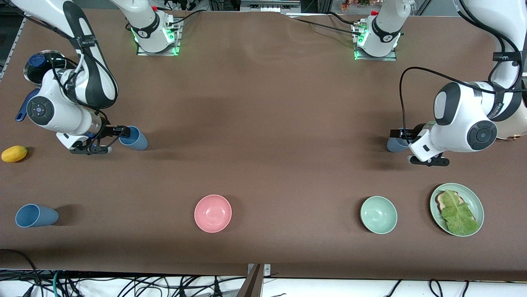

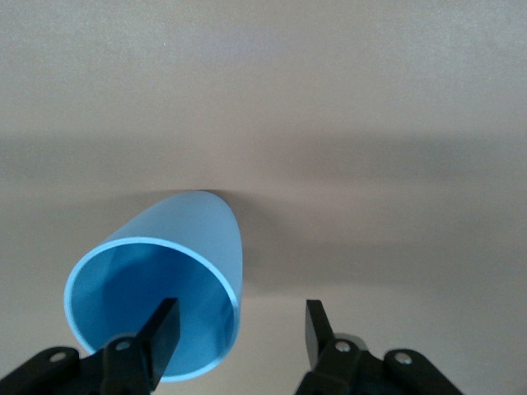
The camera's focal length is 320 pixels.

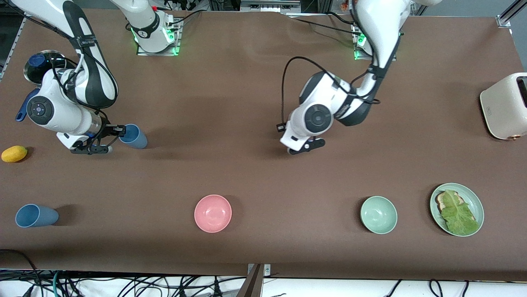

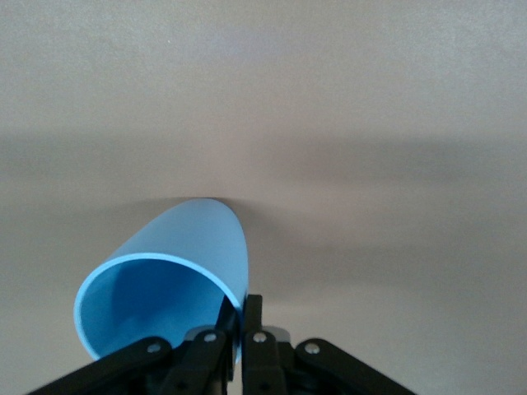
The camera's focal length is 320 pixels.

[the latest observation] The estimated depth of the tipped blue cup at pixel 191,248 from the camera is 13.7 cm.
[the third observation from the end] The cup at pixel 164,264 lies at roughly 22.1 cm from the camera.
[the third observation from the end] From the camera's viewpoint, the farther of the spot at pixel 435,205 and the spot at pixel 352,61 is the spot at pixel 435,205.
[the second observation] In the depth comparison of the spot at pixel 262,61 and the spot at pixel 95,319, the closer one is the spot at pixel 95,319.
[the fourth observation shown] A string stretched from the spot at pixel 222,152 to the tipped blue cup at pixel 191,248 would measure 10.0 cm.
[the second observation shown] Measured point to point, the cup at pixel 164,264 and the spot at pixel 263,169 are 9.5 cm apart.
